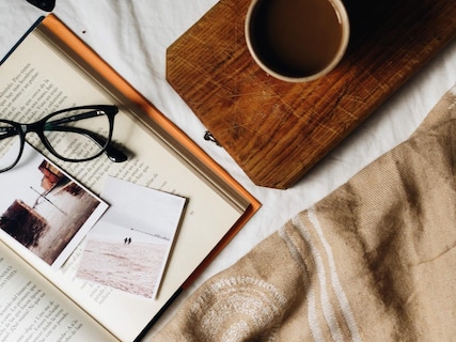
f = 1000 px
distance from camera to the printed photograph at (38,206) (inches) = 30
the eyeglasses lens at (78,133) camera depth (inches) = 30
width across the eyeglasses lens at (78,133) (inches) = 2
range to the white ceramic mug (inches) = 27
